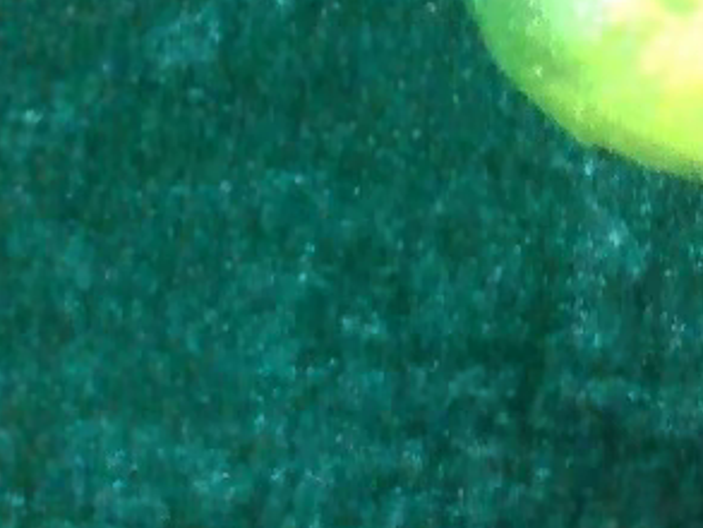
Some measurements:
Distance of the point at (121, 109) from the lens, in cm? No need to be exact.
30 cm
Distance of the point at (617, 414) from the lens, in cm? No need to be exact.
31 cm
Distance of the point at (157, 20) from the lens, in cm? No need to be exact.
29 cm
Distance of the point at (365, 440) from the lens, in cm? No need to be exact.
31 cm
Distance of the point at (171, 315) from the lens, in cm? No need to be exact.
31 cm
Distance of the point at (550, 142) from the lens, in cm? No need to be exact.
29 cm
